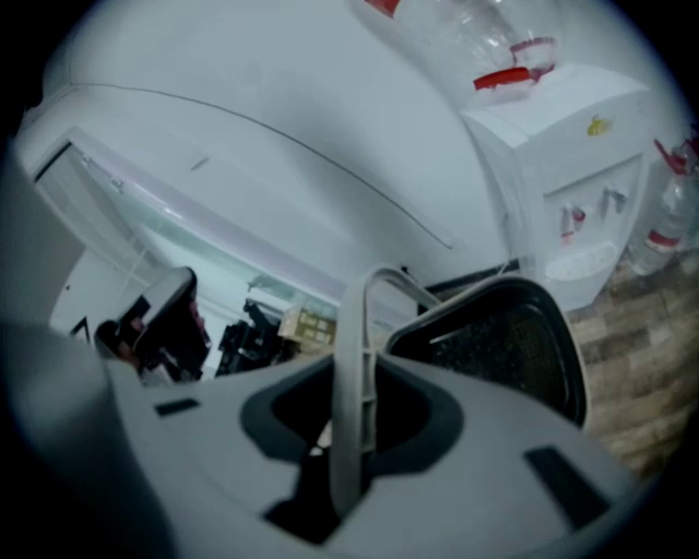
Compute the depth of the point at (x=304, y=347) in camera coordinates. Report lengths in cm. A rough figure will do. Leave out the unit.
218
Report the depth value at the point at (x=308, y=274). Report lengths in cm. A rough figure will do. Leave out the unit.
61
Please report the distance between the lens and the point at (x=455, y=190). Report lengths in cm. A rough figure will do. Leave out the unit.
44
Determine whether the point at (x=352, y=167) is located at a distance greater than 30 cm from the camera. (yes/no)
Yes
